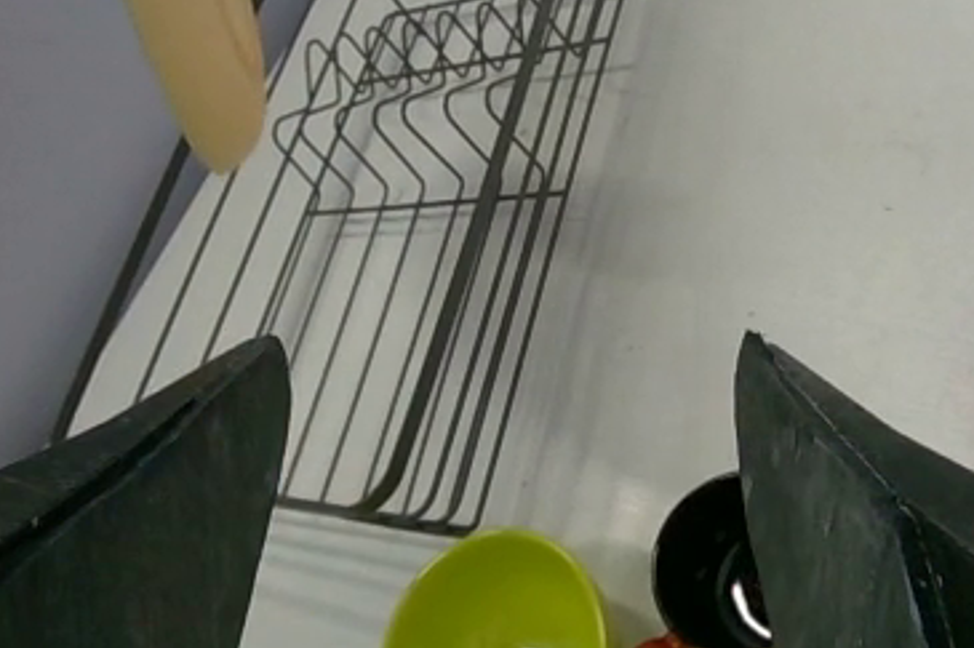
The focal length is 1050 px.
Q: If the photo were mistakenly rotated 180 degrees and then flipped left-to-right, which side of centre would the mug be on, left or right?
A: right
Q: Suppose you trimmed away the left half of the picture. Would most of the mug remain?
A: yes
